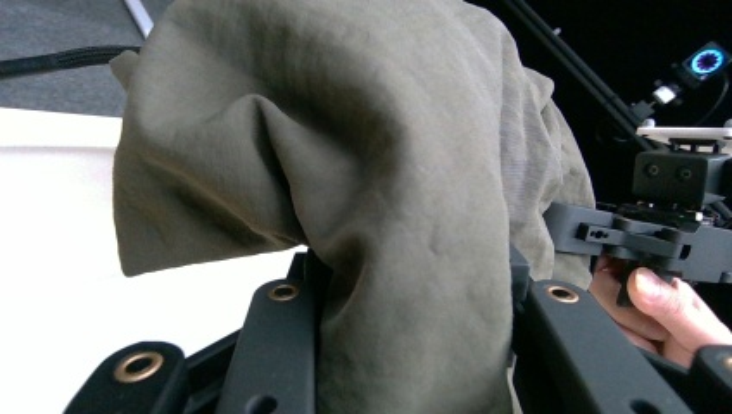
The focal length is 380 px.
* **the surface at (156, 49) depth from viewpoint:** 78 millimetres
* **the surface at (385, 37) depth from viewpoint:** 71 millimetres
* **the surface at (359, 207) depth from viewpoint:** 69 millimetres
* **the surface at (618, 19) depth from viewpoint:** 1034 millimetres
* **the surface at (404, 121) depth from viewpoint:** 65 millimetres
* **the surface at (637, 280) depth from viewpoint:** 188 millimetres
